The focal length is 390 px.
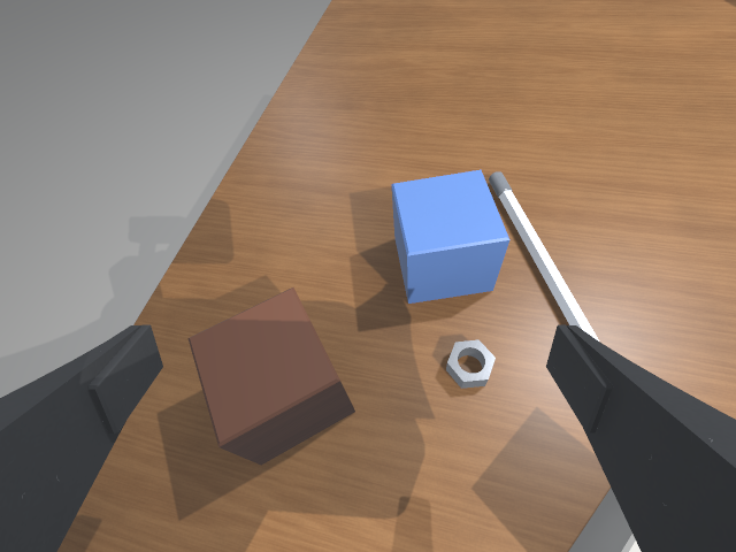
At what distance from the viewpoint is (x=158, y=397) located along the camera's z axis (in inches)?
6.43

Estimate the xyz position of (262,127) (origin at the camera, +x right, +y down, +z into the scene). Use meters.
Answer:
(-0.070, -0.098, 0.258)

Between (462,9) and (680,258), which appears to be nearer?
(680,258)

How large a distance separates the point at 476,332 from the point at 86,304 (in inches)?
44.42

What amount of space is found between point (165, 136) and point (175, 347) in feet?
4.689

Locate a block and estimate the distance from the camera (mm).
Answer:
[268,380], 121 mm

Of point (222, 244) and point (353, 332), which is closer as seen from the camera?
point (353, 332)

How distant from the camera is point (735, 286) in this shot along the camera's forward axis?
6.49 inches

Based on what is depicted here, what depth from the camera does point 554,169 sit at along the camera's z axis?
212 mm

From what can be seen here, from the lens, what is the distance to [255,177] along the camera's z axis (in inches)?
9.12

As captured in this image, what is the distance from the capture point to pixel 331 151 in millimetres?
238

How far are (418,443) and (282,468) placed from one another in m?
0.051

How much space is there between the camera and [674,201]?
0.630 ft

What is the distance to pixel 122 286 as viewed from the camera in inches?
39.91

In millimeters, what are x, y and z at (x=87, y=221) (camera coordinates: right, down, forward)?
(-833, -162, 1161)

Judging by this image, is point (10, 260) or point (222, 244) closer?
point (222, 244)

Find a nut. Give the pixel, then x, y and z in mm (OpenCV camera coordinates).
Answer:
[476, 353], at (43, 31, 155)

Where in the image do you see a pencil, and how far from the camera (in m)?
(539, 254), 0.175 m

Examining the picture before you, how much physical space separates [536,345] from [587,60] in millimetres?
217

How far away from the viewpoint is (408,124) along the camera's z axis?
0.245 m
